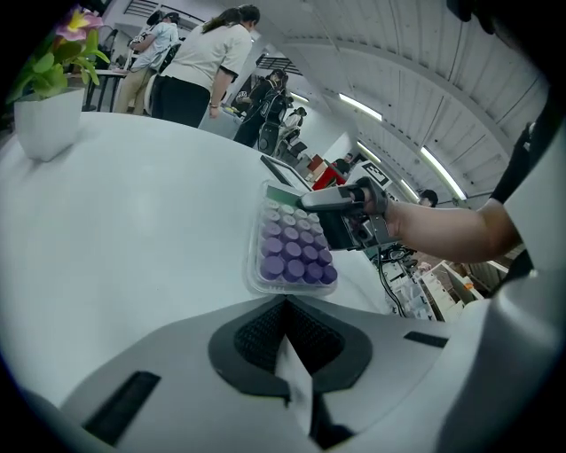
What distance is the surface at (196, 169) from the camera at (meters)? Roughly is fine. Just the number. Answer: 0.17
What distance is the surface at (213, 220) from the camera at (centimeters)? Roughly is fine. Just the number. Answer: 14
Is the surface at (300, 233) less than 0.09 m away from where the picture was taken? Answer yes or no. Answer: No.
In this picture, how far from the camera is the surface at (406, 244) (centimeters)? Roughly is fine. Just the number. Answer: 20
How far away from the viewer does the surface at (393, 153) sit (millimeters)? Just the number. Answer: 3361
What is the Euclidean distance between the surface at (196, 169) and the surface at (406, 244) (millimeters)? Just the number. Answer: 386
